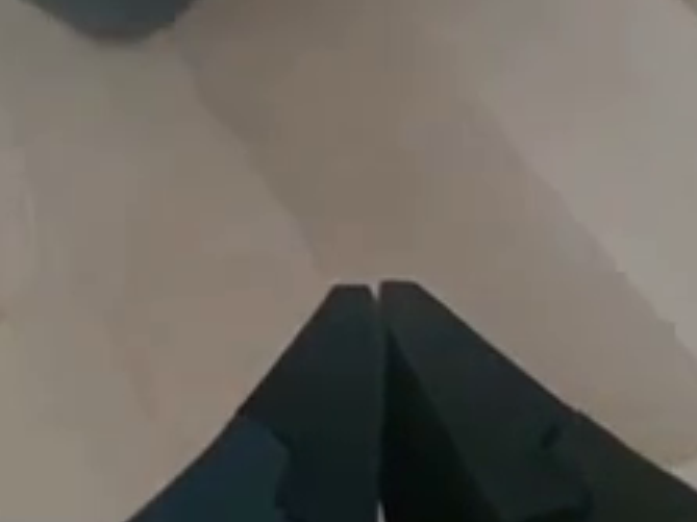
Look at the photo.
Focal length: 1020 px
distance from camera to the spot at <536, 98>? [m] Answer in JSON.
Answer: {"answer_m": 0.22}
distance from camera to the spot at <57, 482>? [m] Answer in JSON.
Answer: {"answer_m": 0.23}
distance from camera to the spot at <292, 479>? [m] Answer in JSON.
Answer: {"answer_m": 0.07}
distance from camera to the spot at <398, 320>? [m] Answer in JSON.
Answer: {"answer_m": 0.10}
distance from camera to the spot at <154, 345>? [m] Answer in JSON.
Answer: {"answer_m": 0.23}
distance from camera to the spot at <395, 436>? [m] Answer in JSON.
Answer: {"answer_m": 0.09}
